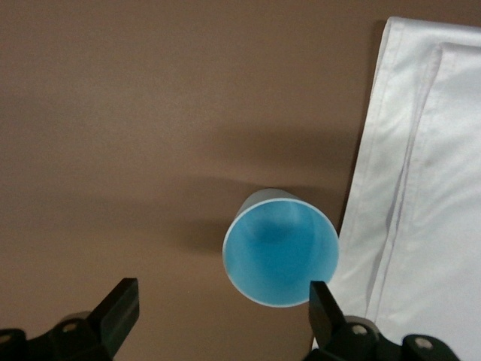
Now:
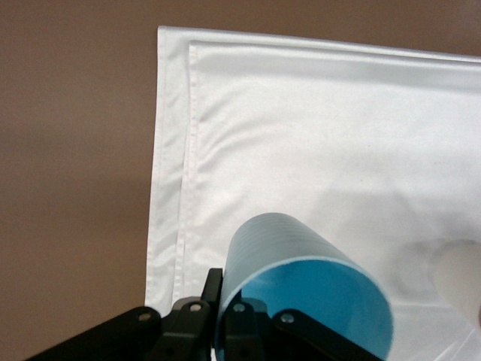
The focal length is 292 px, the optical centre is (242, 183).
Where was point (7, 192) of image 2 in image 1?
[118, 251]
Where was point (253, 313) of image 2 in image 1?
on the gripper
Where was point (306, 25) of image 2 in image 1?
out of view
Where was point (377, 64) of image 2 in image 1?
out of view
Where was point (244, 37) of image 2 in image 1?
out of view
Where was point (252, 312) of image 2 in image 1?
on the gripper
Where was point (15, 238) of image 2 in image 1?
hidden
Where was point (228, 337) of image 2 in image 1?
on the gripper
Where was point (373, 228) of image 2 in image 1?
out of view
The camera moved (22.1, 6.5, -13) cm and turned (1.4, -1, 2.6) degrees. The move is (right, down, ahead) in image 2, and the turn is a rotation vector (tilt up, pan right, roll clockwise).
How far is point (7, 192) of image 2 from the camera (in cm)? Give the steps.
In image 1: (118, 251)
Lens distortion: small
Without the rotation = (118, 251) rotated by (-1.4, 1, -2.6) degrees = (127, 264)
Parallax in x = 127 - 7 = 120 px
Pixels from centre = 127 - 242 = -115 px
Depth = (focal length * move right - pixels from centre * move ahead) / parallax = (292 * 22.1 - (-115) * (-13)) / 120 = (6453.2 - 1495) / 120 = 4958.2 / 120 = 41.3 cm
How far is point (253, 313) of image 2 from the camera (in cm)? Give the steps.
In image 1: it moves with the camera, so can't triangulate
Depth: about 11.6 cm
